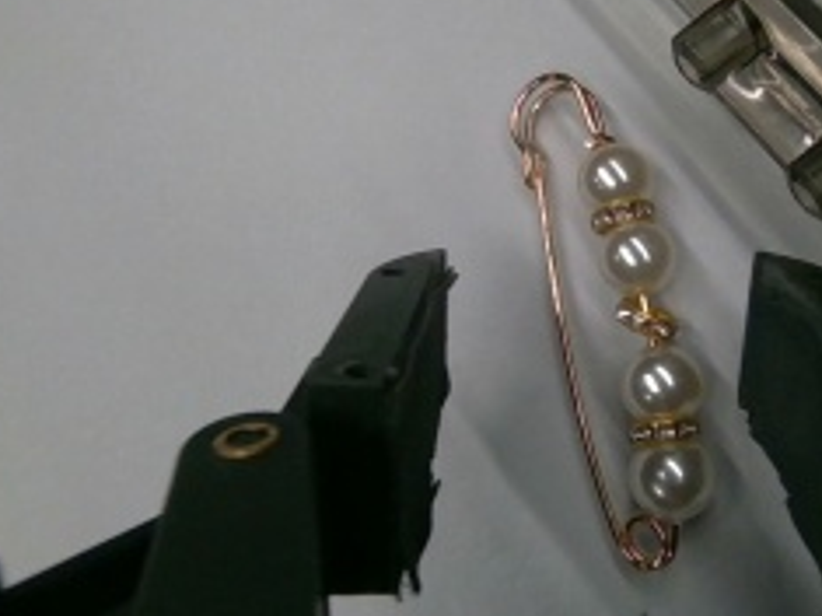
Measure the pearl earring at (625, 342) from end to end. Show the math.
Physical span ≈ 7.7 cm
Edges: (567, 77), (673, 559)
Span in the image = √((673 − 567)² + (559 − 77)²) = 494 px
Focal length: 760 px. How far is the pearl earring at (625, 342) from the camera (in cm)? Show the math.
Distance from the camera = focal length × physical span ÷ span in the image = 760 × 7.7 ÷ 494 = 11.8 cm
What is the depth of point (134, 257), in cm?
13.5
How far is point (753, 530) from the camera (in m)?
0.107
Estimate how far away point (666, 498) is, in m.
0.105
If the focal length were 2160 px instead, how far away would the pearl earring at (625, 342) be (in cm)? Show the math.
Distance from the camera = focal length × physical span ÷ span in the image = 2160 × 7.7 ÷ 494 = 33.7 cm
